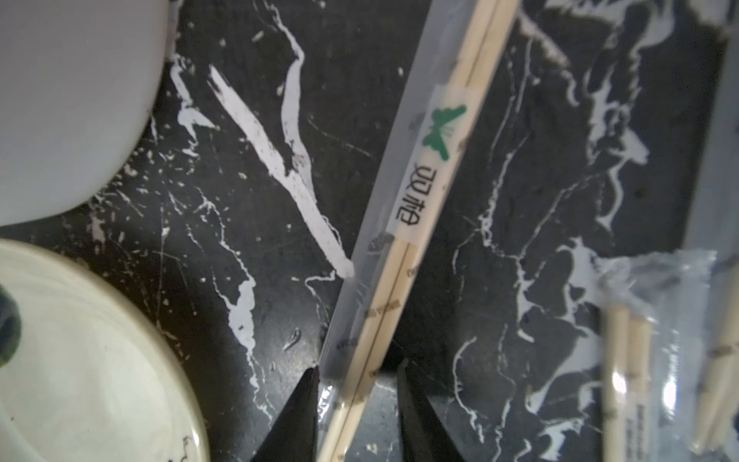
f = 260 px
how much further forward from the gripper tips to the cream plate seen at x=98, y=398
0.9 centimetres.

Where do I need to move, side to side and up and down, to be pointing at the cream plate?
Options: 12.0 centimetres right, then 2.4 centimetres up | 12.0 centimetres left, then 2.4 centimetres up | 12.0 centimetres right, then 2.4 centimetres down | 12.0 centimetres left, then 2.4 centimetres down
12.0 centimetres left, then 2.4 centimetres down

